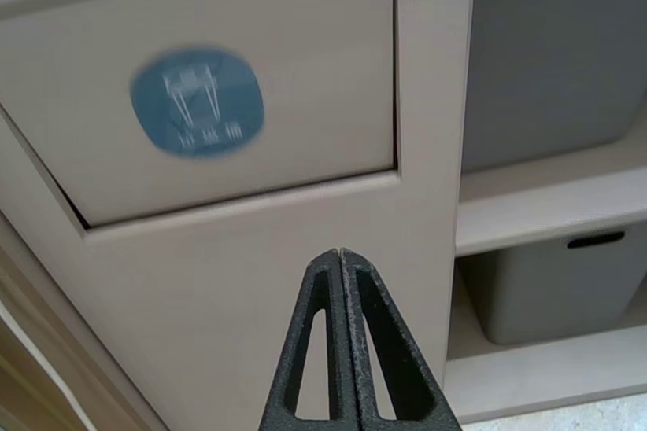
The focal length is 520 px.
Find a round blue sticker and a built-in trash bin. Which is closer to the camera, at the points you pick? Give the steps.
Round blue sticker: at (194, 90), depth ≈ 39.5 cm
Built-in trash bin: at (551, 287), depth ≈ 80.2 cm
Comparison: 39.5 < 80.2
Closer: round blue sticker
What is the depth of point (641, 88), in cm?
57.1
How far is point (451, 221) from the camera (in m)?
0.519
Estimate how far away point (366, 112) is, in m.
0.429
